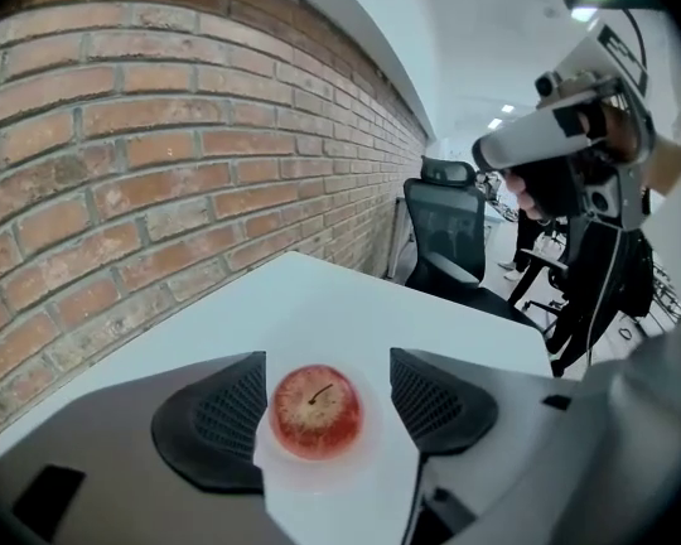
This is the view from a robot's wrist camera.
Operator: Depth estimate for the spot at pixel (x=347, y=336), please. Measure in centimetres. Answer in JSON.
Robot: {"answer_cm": 27.0}
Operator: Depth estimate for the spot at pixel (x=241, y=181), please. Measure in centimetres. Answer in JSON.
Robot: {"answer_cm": 31.6}
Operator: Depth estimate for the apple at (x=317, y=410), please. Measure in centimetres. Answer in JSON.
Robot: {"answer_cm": 11.9}
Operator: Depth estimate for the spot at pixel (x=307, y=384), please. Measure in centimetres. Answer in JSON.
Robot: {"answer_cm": 13.3}
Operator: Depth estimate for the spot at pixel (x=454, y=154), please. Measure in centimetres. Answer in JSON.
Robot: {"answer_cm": 253.0}
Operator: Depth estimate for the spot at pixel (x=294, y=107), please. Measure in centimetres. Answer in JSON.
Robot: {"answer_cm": 35.2}
